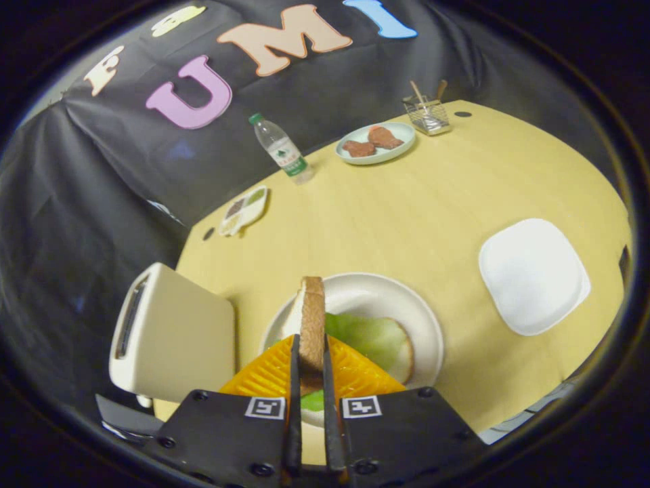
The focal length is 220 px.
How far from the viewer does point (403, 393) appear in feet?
0.21

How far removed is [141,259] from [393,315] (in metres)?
0.94

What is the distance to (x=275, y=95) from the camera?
0.59 meters

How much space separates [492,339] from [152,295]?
394 millimetres

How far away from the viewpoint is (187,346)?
0.692ft

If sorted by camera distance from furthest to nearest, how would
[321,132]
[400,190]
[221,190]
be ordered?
[221,190], [321,132], [400,190]

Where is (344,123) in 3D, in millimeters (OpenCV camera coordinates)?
(80, -512, 710)

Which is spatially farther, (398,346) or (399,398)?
(398,346)

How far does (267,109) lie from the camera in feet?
2.08

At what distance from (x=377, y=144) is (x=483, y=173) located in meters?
0.28

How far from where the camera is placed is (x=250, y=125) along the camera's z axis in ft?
2.21

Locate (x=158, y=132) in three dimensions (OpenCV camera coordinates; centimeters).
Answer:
(-64.8, -52.4, 58.2)

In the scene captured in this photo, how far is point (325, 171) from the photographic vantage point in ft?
1.86

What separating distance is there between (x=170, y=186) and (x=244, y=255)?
63.7cm

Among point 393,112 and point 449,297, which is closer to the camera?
point 449,297

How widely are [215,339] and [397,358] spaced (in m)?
0.24

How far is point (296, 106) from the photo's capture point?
640 millimetres

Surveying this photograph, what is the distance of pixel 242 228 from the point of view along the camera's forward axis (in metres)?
0.56

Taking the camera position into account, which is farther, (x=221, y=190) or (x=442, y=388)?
(x=221, y=190)

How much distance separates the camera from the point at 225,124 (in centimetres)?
64.8

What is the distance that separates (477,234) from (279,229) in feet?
1.25

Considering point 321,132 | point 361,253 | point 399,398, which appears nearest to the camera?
point 399,398

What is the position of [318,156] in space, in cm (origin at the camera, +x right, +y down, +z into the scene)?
(-1.8, -32.5, 66.7)
